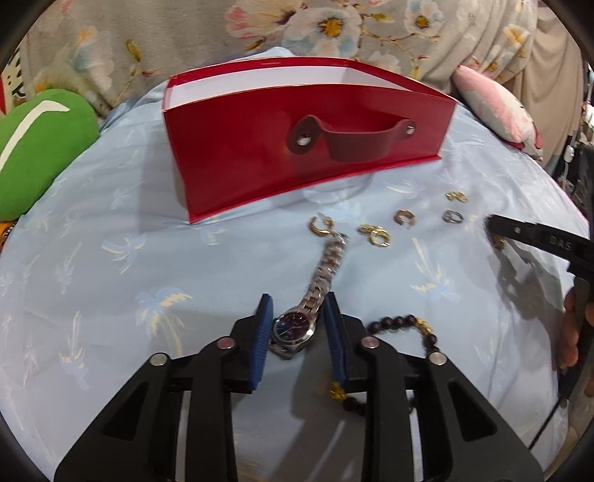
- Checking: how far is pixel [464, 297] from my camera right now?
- approx. 12.9 centimeters
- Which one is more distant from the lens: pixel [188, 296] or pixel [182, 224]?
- pixel [182, 224]
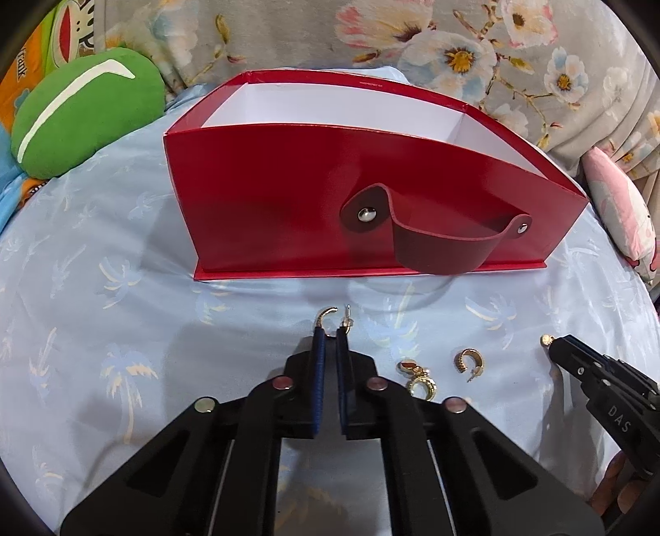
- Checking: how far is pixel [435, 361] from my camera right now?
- approx. 12.4 centimeters
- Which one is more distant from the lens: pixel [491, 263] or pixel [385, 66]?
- pixel [385, 66]
